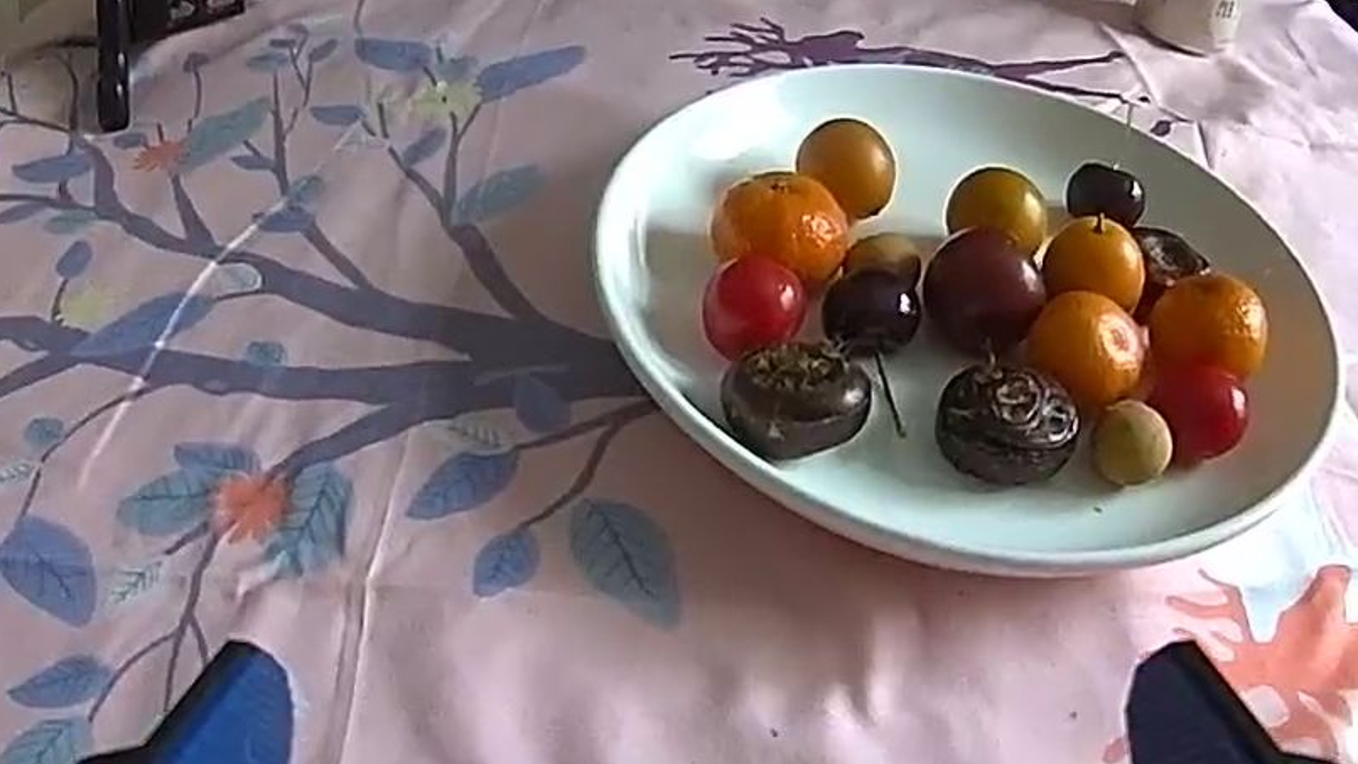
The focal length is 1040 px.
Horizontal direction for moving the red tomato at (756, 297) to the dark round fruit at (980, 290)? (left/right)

Right

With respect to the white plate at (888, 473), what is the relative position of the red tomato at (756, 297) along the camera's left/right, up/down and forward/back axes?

0.037 m to the left, 0.051 m up, 0.016 m forward

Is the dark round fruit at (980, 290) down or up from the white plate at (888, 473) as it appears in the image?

Up

